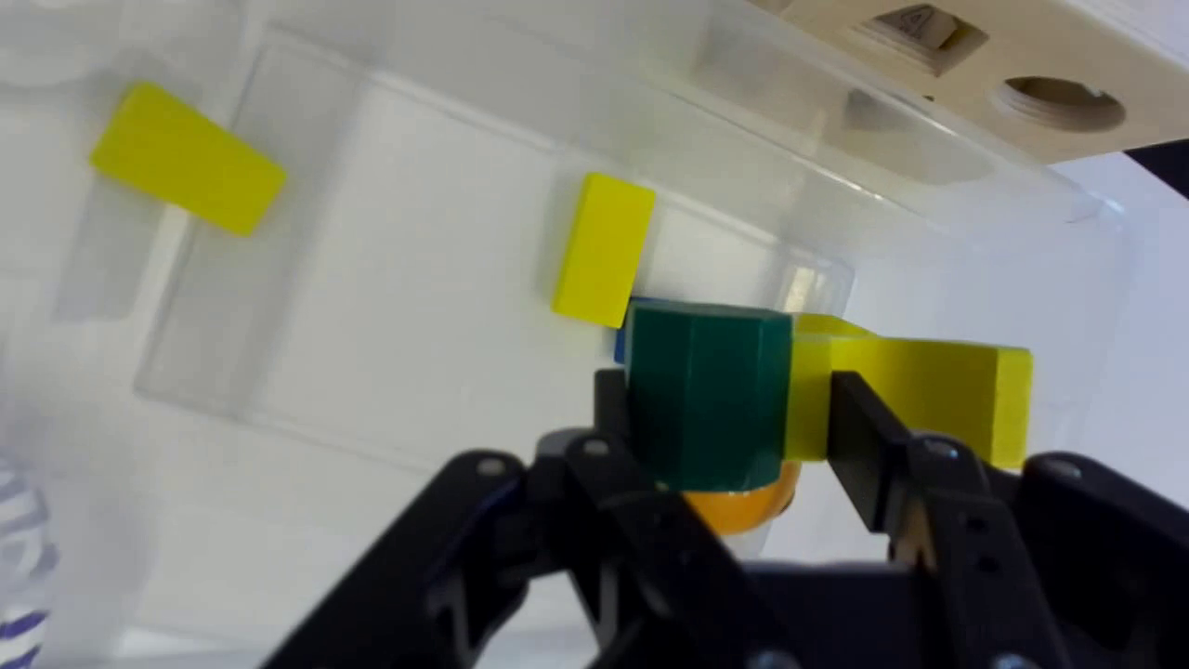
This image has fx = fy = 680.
Check the length of the loose yellow block at pixel x=604, y=250. (Unit: centimetres) Digits only.
6.0

If you measured straight from the loose yellow block at pixel x=604, y=250 to the dark green block at pixel x=711, y=395 with a ruler, what would you get? (Unit: centimetres) Digits only.
14.3

Looking at the loose yellow block at pixel x=604, y=250, how wide is it? (Unit: centimetres) Digits only.
3.2

which one is more distant the loose yellow block at pixel x=604, y=250 or the dark green block at pixel x=711, y=395
loose yellow block

